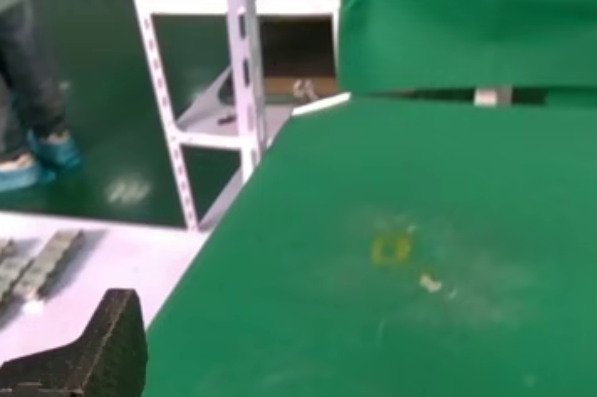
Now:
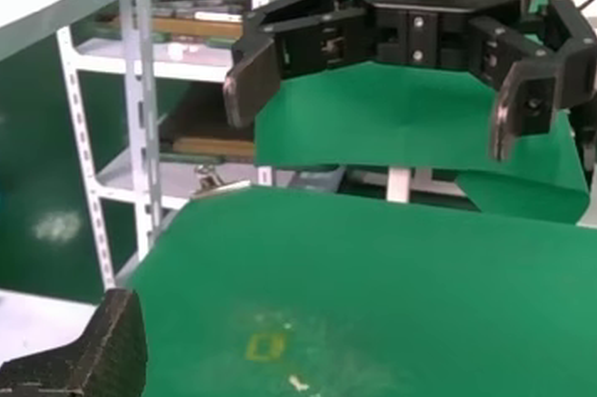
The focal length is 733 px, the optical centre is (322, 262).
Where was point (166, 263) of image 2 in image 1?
[274, 178]
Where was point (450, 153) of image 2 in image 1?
[543, 67]
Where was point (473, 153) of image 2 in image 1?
[568, 66]
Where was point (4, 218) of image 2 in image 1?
[85, 174]
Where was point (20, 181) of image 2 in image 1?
[97, 139]
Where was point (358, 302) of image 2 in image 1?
[479, 203]
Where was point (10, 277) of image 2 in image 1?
hidden
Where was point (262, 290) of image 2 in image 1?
[378, 197]
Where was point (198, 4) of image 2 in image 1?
out of view
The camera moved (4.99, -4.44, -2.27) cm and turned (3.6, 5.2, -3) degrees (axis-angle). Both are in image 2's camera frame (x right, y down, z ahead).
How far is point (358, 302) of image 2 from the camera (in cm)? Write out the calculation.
Match in image 1: (479, 203)
Lens distortion: small
With the camera's turn undone = (479, 203) rotated by (-3.6, -5.2, 3) degrees = (412, 256)
Shift in x = 412 - 358 = 54 px
Pixels from centre = 412 - 322 = 90 px
Depth = (focal length · move right - pixels from centre · move ahead) / shift = (733 · 4.99 - 90 · (-2.27)) / 54 = (3657.67 - (-204.3)) / 54 = 3861.97 / 54 = 71.5 cm
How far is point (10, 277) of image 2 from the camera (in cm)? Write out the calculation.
Match in image 1: hidden, so can't triangulate
Depth by eye ≈ 221.5 cm
